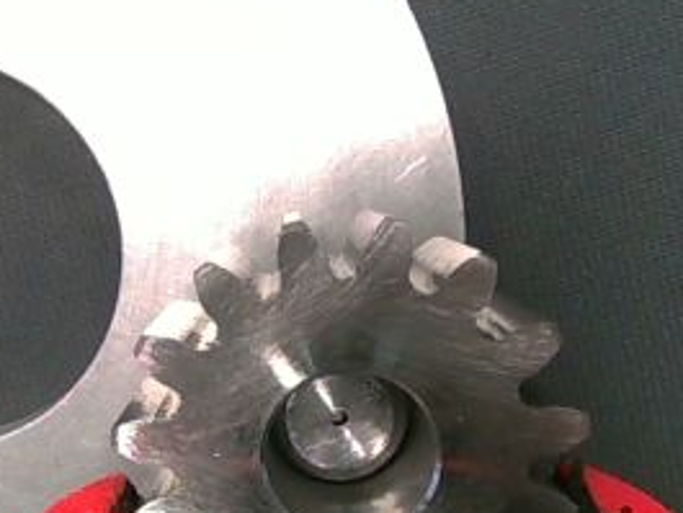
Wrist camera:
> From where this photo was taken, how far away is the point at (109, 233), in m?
0.129 metres.
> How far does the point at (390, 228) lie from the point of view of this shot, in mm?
84 millimetres.
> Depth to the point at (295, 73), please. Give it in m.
0.123 metres.
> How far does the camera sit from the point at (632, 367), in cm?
13.5 centimetres.
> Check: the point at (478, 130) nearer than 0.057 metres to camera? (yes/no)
No.
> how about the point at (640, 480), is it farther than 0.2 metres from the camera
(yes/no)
No.
